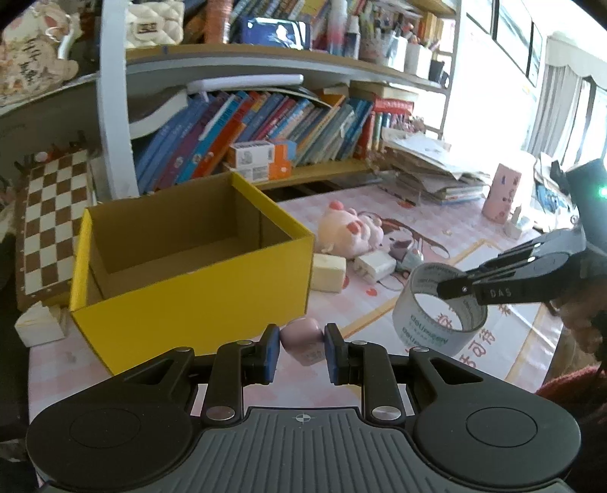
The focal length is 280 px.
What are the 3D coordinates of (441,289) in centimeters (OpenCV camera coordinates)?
(13.5, 2.8, 25.7)

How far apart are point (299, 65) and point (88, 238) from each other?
591 millimetres

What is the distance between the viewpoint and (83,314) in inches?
6.82

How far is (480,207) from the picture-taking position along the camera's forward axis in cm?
73.4

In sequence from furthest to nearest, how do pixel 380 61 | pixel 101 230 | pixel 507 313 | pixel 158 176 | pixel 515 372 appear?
pixel 380 61 > pixel 158 176 > pixel 507 313 > pixel 101 230 > pixel 515 372

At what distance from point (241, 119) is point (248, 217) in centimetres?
27.8

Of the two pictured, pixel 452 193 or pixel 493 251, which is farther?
pixel 452 193

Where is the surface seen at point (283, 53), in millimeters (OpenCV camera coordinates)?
(-40, -401, 436)

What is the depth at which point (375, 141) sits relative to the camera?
2.612ft

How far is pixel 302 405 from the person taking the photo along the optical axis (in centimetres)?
25.3

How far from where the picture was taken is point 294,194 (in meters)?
0.847

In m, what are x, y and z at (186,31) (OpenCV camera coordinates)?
(-0.214, -0.415, 0.350)

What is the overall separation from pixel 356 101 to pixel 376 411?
0.819 meters

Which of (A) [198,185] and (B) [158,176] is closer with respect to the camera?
(A) [198,185]

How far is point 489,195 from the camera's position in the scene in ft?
2.179

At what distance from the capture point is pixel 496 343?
325mm

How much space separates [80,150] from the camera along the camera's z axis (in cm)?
36.4

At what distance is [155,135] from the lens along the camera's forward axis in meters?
0.453

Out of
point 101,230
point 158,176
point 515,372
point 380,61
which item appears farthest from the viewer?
point 380,61

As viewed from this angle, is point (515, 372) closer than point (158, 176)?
Yes

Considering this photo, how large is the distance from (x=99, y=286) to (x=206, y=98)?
1.218 ft

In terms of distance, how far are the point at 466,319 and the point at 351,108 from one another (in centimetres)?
64.4

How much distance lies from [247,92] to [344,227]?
0.374 m
